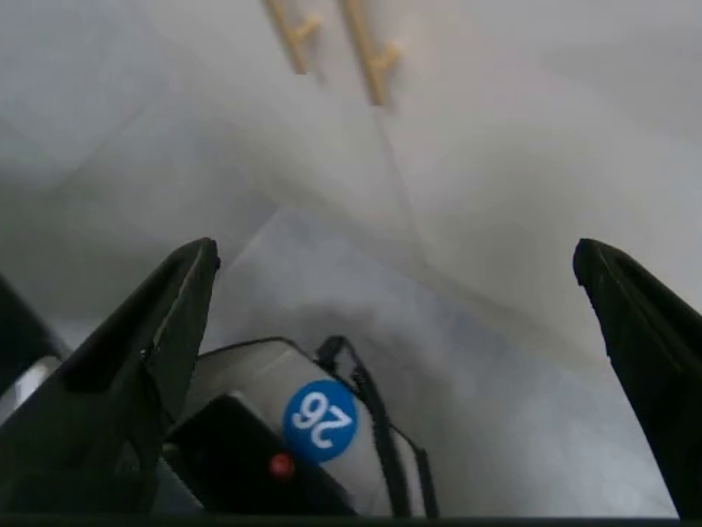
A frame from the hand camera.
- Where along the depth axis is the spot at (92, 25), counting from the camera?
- 63.7 centimetres from the camera.
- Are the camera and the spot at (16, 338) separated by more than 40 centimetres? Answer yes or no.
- Yes.
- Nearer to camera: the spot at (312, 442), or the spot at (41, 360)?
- The spot at (41, 360) is closer to the camera.
